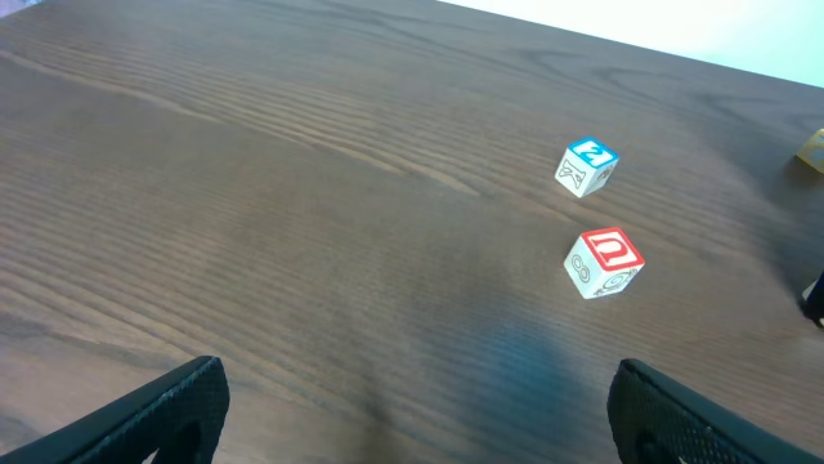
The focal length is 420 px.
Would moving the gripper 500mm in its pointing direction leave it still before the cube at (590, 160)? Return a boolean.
False

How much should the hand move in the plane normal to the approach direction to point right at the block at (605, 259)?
Right 11.3cm / down 5.0cm.

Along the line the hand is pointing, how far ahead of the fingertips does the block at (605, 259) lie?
14.3cm.

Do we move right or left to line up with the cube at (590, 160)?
Right.

